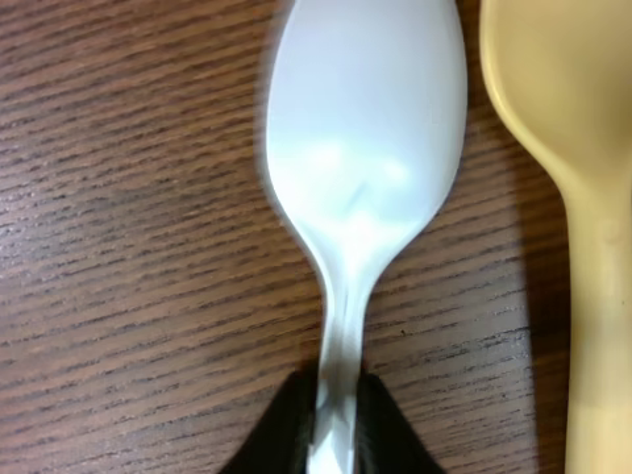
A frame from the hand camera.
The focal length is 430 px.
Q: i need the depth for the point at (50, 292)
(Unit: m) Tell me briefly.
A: The camera depth at the point at (50, 292) is 0.091 meters.
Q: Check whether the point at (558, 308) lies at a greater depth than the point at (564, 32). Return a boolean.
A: True
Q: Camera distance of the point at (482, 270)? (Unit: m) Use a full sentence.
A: Along the camera's viewing axis, the point at (482, 270) is 0.092 meters out.
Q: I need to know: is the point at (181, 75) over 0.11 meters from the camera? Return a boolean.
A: False
